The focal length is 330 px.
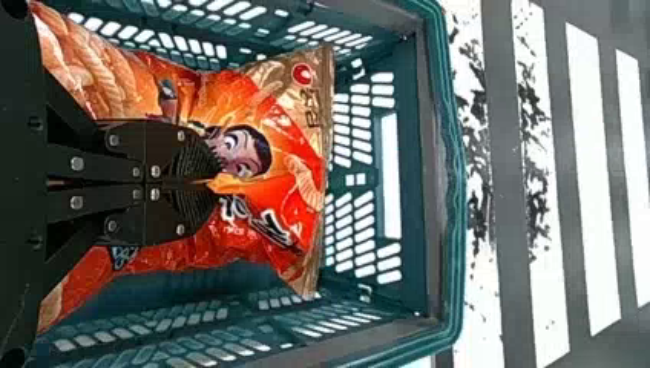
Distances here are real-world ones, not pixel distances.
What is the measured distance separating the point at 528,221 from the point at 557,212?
14.65 inches

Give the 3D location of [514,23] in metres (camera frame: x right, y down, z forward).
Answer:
(1.159, -0.974, 2.019)

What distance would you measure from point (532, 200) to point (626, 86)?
2028 mm

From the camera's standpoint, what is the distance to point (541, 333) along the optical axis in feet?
6.46

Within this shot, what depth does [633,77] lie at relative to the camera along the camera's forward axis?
122.49 inches

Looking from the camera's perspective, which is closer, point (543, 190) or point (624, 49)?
point (543, 190)

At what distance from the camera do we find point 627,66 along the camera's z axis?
3047mm

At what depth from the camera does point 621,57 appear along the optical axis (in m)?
2.96

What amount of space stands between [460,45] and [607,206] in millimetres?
1993

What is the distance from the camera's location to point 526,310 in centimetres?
189.8

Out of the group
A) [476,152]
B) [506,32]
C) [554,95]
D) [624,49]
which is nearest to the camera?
[476,152]

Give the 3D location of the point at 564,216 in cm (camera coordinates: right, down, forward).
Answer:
(161.3, 23.3, 221.7)

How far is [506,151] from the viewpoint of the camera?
1886 mm

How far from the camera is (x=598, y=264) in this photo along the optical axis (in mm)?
2448

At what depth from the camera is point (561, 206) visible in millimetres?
2200

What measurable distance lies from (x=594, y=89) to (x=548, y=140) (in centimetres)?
93.1

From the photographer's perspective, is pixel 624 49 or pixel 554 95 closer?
pixel 554 95
